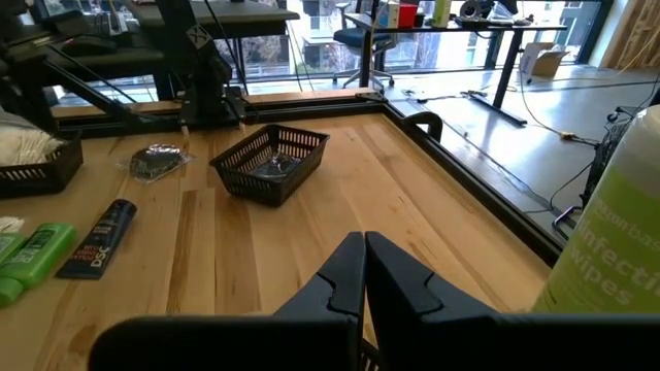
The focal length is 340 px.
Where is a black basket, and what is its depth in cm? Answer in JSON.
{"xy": [299, 143], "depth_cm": 54.7}
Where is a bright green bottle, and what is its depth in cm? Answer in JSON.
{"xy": [26, 267], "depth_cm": 32.3}
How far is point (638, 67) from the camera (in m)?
4.210
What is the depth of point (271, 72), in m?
3.471
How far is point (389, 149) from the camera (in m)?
0.607
